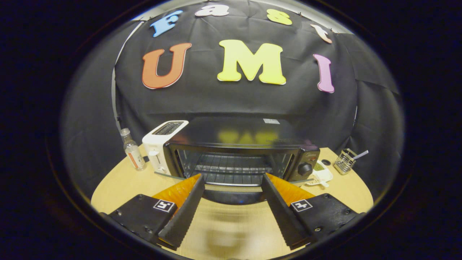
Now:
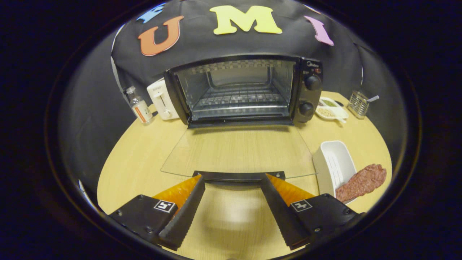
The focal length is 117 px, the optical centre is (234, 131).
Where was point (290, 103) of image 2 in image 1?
hidden
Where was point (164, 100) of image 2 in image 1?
[159, 158]
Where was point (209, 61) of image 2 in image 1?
[210, 149]
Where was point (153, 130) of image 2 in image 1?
[145, 178]
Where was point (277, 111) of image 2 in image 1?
hidden
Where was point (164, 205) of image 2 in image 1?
on the gripper
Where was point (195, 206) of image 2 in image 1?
on the gripper
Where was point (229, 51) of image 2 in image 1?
[228, 105]
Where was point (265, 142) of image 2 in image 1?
[252, 213]
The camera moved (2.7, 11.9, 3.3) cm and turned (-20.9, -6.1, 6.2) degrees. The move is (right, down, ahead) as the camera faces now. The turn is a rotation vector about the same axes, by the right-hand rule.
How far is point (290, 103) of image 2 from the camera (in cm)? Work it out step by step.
Match in image 1: hidden, so can't triangulate
Estimated depth ≈ 25.1 cm
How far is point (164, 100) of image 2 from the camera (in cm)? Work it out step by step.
Match in image 1: (159, 158)
Lens distortion: too large to triangulate
Estimated depth ≈ 31.3 cm
